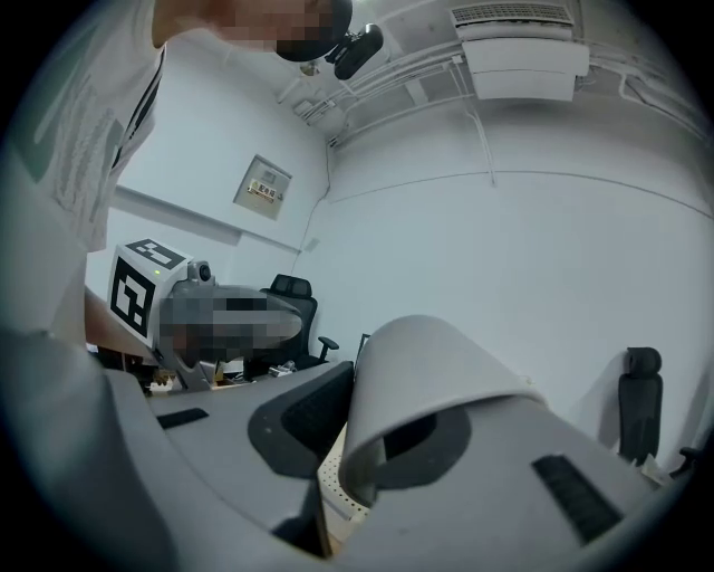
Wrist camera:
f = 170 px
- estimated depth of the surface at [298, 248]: 184 cm
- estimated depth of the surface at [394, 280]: 124 cm
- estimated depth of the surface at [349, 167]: 178 cm
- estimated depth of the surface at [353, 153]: 180 cm
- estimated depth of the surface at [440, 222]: 109 cm
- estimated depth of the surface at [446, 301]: 99 cm
